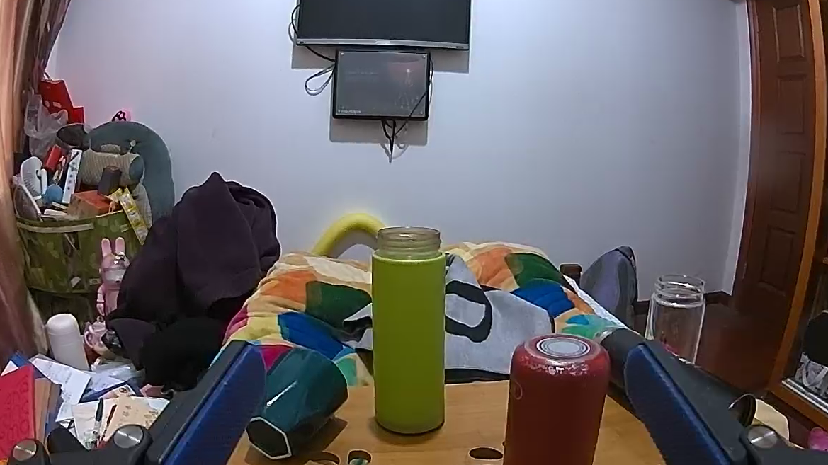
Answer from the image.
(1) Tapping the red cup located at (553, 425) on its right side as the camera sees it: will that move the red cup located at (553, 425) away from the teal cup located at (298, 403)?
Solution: no
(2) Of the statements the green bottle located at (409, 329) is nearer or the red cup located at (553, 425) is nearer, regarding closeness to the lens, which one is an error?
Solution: the green bottle is nearer
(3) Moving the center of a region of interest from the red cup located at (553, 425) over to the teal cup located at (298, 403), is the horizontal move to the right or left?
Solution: left
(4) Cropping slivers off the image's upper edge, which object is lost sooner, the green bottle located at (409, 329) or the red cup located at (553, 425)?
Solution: the green bottle
